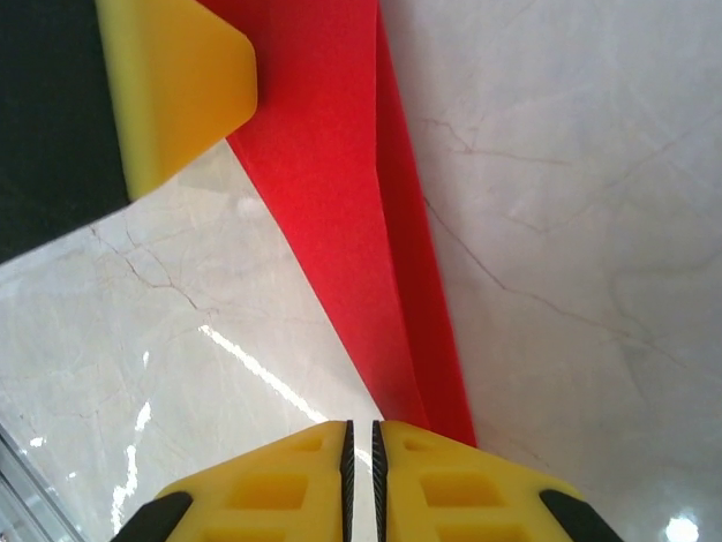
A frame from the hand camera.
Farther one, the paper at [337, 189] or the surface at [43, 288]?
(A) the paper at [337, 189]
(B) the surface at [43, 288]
B

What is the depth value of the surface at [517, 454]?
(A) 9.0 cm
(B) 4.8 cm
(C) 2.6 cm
A

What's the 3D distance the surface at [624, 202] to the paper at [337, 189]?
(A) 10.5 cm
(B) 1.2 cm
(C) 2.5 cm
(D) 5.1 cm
D

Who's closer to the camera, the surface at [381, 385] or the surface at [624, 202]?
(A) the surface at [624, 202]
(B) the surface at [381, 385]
A

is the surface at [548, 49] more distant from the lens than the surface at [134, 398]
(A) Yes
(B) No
B

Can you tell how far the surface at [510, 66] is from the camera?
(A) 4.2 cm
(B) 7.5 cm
B

